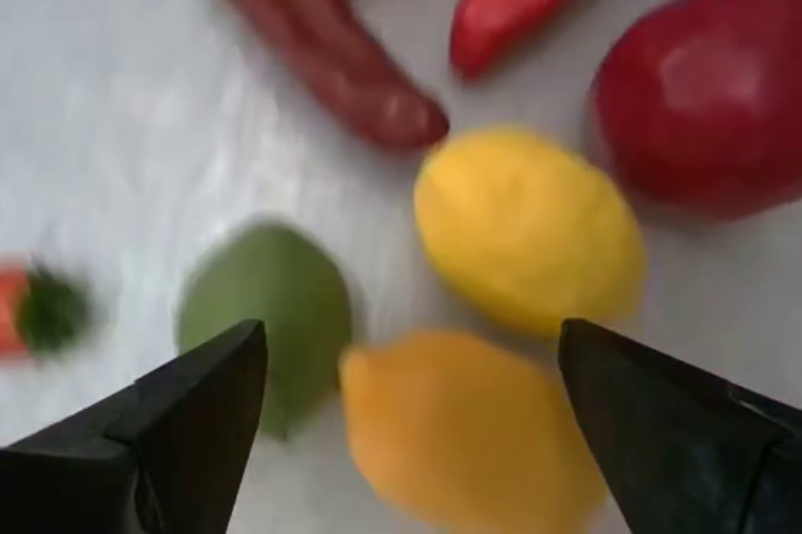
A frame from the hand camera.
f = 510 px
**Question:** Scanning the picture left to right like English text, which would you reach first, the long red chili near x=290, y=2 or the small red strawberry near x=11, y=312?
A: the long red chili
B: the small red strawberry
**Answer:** B: the small red strawberry

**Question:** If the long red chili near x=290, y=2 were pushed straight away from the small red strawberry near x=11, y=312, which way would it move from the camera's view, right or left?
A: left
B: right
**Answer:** B: right

